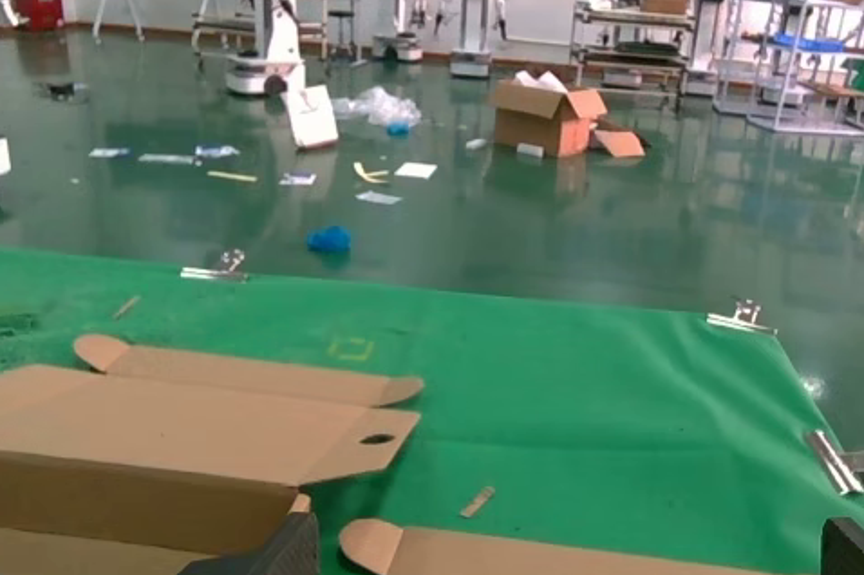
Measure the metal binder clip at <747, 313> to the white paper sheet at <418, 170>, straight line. about 324.3 centimetres
